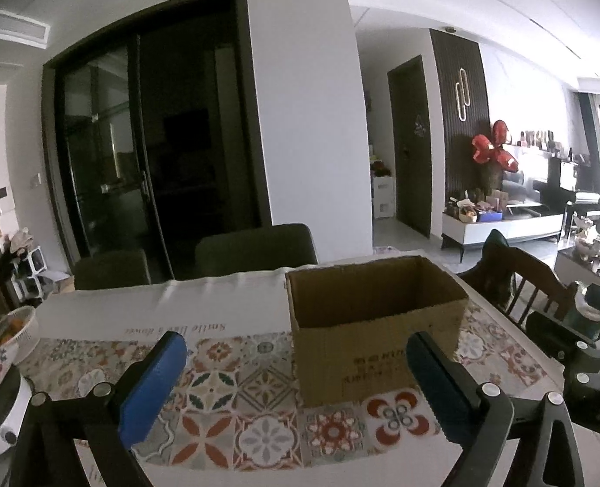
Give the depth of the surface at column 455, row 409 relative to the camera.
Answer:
6.3 centimetres
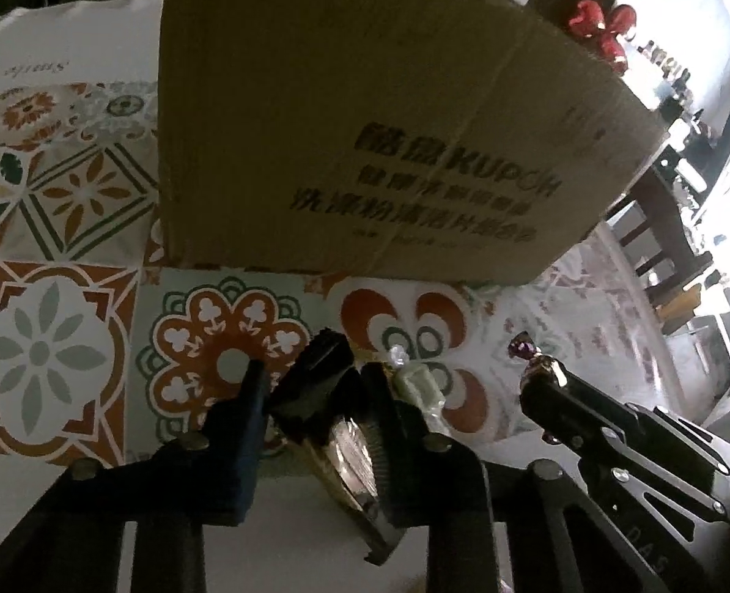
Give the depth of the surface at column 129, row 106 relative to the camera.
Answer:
21.1 centimetres
